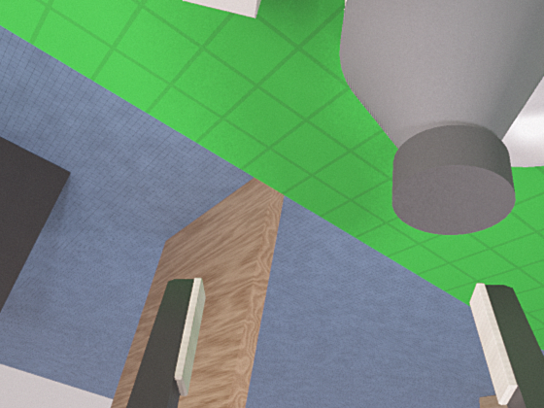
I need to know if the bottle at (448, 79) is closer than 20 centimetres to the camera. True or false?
true
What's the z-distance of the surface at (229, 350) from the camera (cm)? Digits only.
120.0
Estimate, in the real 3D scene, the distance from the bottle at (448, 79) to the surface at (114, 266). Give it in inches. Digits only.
89.5
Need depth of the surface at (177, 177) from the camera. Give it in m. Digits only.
1.644
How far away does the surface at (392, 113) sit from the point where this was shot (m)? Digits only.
0.144
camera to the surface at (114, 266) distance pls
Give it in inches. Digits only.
89.1
